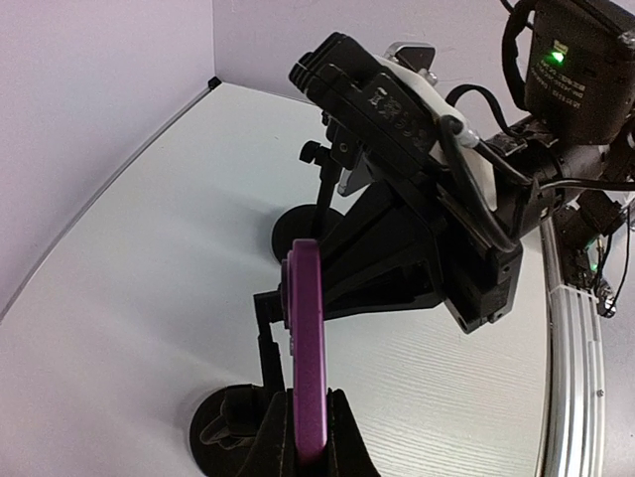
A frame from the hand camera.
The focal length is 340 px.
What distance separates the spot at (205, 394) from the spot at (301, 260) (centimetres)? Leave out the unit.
29.7
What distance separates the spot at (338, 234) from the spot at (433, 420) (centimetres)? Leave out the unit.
28.5
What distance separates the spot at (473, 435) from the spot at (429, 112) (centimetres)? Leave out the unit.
37.1
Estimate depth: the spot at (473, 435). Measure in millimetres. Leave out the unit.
307
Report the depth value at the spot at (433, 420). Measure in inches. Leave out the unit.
12.5
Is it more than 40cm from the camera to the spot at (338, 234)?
nope
